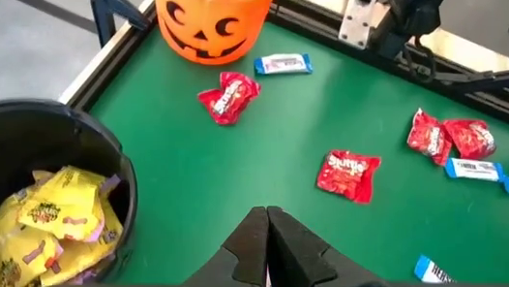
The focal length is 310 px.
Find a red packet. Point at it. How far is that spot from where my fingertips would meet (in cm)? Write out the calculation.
Where the fingertips would meet: pixel (269, 222), depth ≈ 11.0 cm
Red packet: pixel (348, 169), depth ≈ 42.6 cm
Forward = object depth − fingertip depth = 42.6 − 11.0 = 31.6 cm
Right of the fingertips ≈ 13.8 cm
Down from the fingertips ≈ -1.7 cm
Straight-line distance = √(forward² + right² + down²) = √(31.6² + 13.8² + (-1.7)²) = 34.5 cm
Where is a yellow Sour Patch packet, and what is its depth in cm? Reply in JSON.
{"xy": [15, 250], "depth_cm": 26.9}
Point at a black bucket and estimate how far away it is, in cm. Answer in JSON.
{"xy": [9, 139], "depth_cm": 27.9}
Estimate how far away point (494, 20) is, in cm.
225.1
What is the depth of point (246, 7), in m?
0.368
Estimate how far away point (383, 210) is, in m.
0.425
